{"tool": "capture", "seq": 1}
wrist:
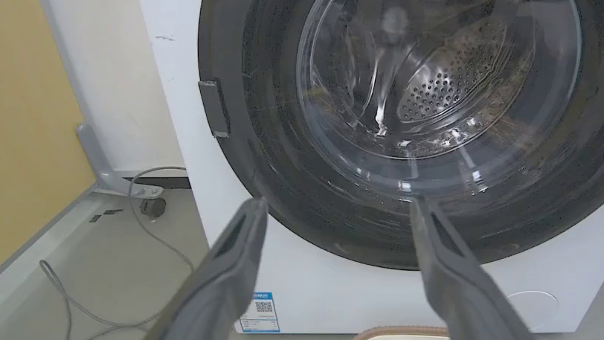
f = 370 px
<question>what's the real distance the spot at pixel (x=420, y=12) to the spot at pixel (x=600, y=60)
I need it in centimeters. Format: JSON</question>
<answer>{"value_cm": 18.7}</answer>
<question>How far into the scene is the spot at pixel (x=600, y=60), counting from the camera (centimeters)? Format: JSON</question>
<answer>{"value_cm": 32.7}</answer>
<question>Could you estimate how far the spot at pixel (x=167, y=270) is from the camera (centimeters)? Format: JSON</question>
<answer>{"value_cm": 88.1}</answer>
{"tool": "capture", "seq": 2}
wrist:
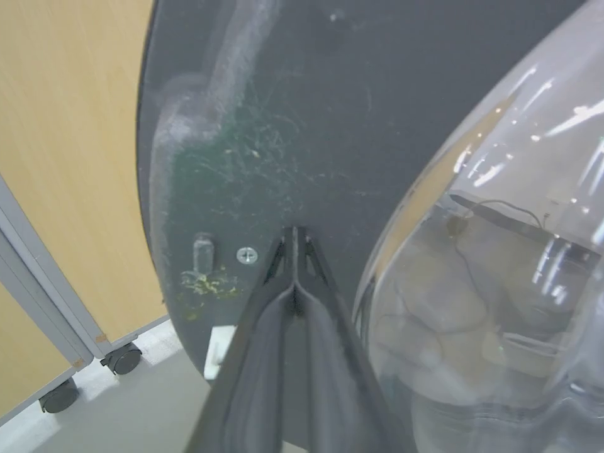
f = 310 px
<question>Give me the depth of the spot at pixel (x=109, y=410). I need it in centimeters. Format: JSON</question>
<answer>{"value_cm": 59.9}</answer>
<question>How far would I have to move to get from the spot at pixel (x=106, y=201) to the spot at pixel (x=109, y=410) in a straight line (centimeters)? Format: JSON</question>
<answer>{"value_cm": 42.2}</answer>
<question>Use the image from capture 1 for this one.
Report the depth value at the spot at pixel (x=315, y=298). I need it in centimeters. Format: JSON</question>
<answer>{"value_cm": 58.7}</answer>
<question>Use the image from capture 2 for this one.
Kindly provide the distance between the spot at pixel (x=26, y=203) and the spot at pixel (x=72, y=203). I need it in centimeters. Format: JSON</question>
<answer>{"value_cm": 5.6}</answer>
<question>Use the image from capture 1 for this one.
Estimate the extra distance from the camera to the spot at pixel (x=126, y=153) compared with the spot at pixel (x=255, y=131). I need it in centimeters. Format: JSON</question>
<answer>{"value_cm": 73.0}</answer>
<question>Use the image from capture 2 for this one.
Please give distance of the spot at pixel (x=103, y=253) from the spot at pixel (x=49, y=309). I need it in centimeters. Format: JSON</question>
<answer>{"value_cm": 12.5}</answer>
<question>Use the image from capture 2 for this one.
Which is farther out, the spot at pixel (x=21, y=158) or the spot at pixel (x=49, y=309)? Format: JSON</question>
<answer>{"value": "spot at pixel (x=49, y=309)"}</answer>
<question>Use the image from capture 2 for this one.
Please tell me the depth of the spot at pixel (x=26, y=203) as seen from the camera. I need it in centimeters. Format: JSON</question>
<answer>{"value_cm": 42.4}</answer>
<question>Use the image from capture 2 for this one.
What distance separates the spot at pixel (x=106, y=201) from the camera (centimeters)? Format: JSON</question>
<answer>{"value_cm": 49.9}</answer>
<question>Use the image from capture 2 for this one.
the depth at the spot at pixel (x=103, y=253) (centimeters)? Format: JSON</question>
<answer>{"value_cm": 53.1}</answer>
